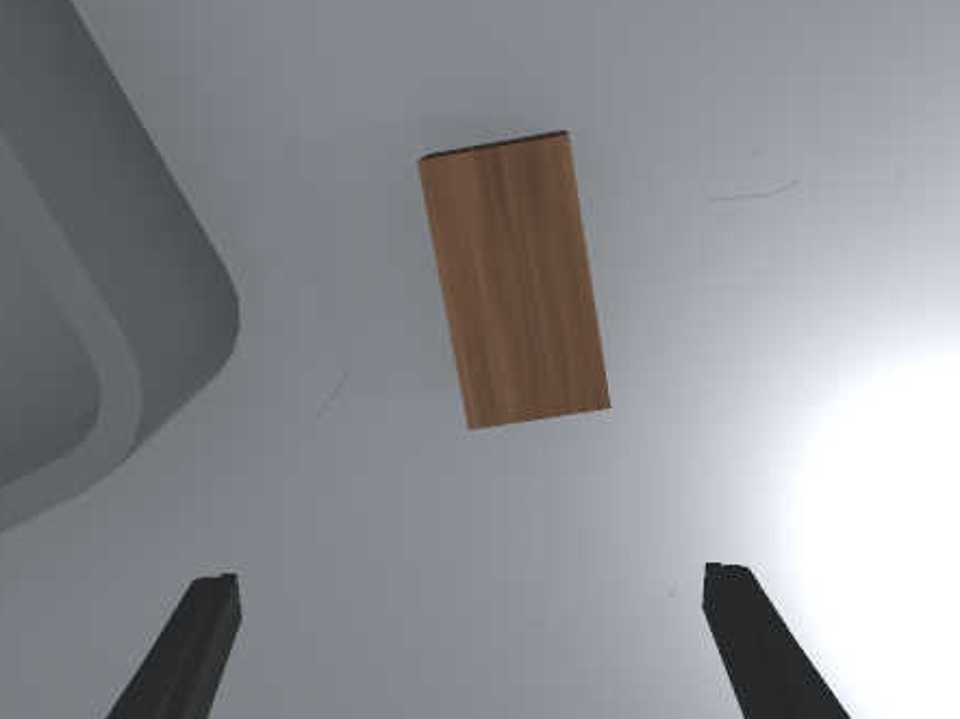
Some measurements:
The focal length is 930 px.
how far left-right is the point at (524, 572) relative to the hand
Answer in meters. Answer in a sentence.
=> I need to move sideways to line up with the point at (524, 572), and the move is 0.013 meters to the right.
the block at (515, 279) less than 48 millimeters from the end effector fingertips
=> No
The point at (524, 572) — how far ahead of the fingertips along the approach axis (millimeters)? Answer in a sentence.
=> Measured along the approach axis, the fingertips are short of the point at (524, 572) by 76 millimeters.
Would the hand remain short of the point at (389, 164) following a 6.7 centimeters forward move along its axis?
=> Yes
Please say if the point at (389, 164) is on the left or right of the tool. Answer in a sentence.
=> The lateral correction needed for the point at (389, 164) is to the left.
